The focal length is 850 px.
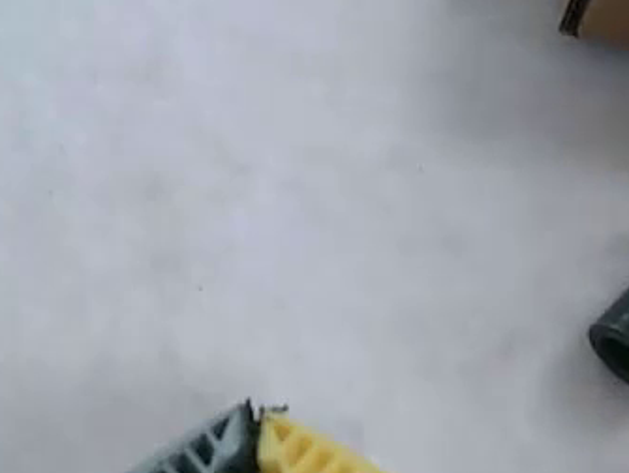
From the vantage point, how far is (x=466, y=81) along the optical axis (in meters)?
0.19

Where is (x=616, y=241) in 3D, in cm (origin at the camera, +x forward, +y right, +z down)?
(17.0, 6.0, 0.1)

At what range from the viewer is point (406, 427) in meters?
0.16

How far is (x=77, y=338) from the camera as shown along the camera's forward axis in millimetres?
169

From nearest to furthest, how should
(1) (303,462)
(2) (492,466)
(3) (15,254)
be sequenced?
(1) (303,462) < (2) (492,466) < (3) (15,254)

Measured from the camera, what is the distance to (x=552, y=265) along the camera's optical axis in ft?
0.56

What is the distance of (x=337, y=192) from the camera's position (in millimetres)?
178

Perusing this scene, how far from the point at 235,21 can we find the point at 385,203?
0.06m

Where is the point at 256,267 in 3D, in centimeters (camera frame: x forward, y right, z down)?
(17.3, -1.2, 0.6)

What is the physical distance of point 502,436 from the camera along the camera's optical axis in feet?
0.51

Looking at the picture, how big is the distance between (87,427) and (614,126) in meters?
0.12

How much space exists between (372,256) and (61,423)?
6.9 centimetres

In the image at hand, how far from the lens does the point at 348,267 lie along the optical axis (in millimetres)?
172

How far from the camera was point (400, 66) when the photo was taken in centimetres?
18.9

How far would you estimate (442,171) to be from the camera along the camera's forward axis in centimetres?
17.9

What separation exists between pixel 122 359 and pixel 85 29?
81mm

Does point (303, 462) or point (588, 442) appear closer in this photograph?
point (303, 462)

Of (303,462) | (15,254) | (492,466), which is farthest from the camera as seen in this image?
(15,254)

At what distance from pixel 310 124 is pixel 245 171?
0.02 metres

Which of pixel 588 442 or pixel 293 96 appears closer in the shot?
pixel 588 442

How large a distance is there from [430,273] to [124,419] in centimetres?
6.7

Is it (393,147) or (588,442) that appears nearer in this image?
(588,442)

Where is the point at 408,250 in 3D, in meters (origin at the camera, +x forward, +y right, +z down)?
(0.172, 0.019, 0.003)
